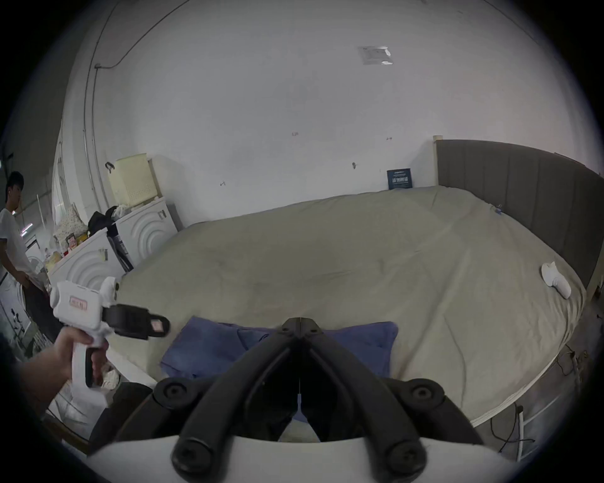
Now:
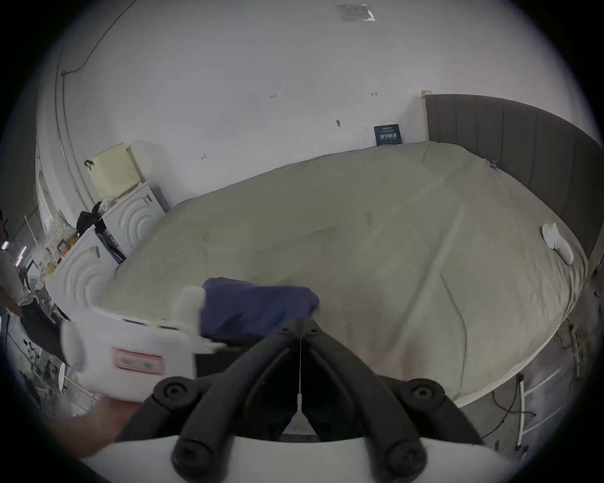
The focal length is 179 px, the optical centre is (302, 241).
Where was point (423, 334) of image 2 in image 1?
[426, 371]
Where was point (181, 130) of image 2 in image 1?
[204, 154]
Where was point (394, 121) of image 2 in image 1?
[406, 166]
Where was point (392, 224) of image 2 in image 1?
[402, 269]
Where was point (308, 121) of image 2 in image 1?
[326, 161]
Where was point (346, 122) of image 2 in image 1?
[361, 165]
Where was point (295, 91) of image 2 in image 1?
[316, 130]
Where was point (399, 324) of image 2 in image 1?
[404, 362]
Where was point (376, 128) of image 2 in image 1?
[388, 172]
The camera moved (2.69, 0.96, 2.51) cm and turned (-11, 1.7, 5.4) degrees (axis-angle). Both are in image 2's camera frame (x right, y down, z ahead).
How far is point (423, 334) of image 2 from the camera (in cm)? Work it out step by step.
Same point in image 1: (426, 371)
Lens distortion: too large to triangulate
Estimated depth ~ 18.7 cm
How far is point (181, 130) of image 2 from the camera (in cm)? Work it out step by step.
Same point in image 1: (204, 154)
Lens distortion: too large to triangulate
Estimated depth ~ 97.0 cm
